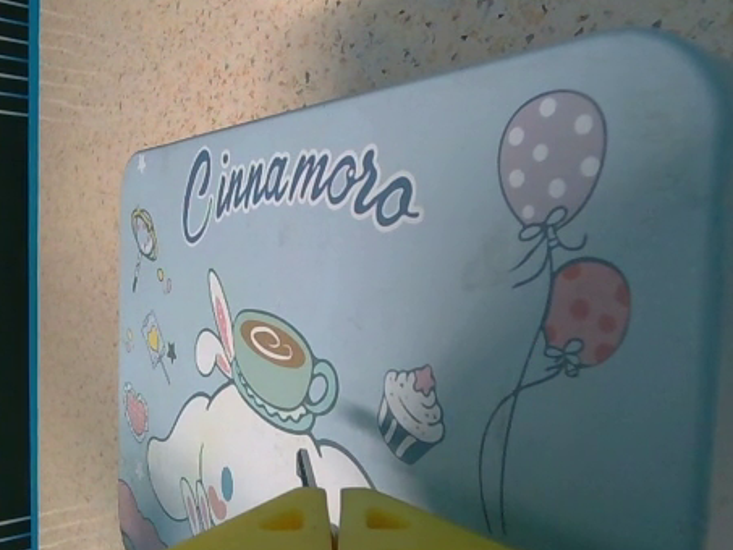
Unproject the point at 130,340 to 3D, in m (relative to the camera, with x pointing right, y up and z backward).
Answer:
(-0.069, -0.019, -0.182)

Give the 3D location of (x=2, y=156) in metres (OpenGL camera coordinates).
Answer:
(-0.370, 0.121, -0.620)

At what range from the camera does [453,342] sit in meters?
0.092

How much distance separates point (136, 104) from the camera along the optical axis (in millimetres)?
385

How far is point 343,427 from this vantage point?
0.110 m

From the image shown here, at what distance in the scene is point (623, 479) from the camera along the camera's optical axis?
7.4 centimetres

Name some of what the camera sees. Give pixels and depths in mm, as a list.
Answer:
- tin (504, 313): 86 mm
- key (301, 469): 118 mm

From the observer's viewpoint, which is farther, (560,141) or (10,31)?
(10,31)

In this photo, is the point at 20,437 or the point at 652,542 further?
the point at 20,437

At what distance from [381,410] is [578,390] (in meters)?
0.035

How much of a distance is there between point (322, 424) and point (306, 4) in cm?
19.0

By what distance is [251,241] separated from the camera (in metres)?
0.132

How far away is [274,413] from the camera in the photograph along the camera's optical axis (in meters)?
0.127

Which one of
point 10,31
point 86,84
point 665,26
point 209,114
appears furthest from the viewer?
point 10,31

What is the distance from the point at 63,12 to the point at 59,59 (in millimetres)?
38

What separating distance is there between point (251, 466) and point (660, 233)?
0.315 ft

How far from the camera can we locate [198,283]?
0.150 m

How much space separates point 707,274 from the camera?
0.223ft
